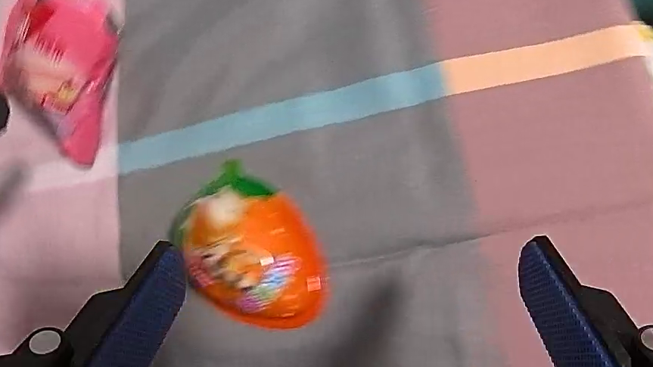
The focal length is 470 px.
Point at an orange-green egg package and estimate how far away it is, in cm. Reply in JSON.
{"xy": [248, 247], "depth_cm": 16.0}
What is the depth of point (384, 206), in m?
0.178
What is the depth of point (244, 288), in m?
0.157
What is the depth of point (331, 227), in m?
0.179
